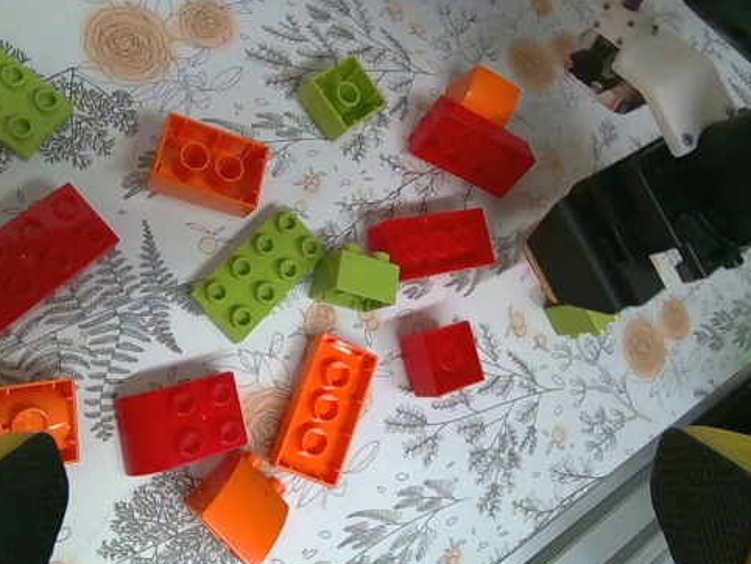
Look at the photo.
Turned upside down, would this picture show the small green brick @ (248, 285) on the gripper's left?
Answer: no
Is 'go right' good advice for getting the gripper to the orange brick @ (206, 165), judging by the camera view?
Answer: no
